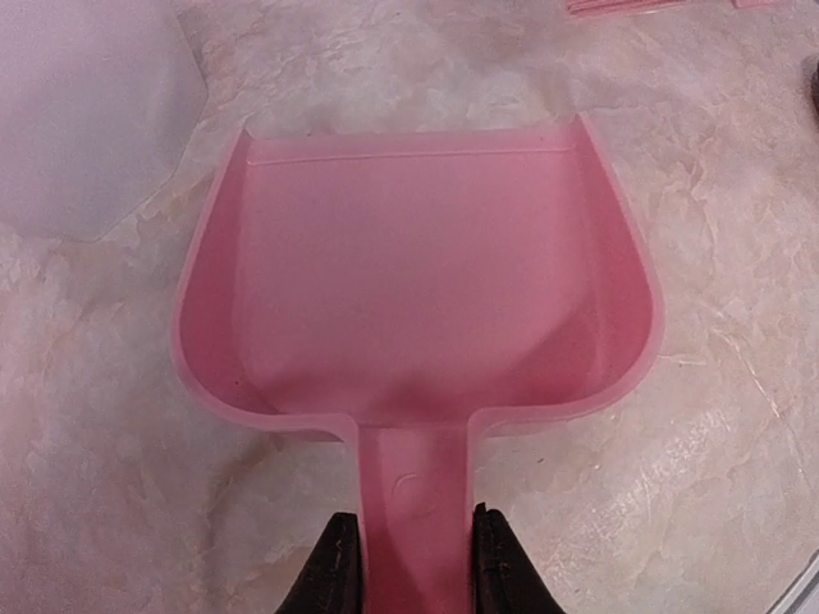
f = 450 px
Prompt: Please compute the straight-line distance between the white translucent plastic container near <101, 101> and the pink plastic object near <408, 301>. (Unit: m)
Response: Roughly 0.166 metres.

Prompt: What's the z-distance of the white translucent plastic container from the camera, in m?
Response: Looks like 0.156 metres.

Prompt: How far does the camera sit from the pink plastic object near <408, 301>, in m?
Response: Estimated at 0.151 metres.

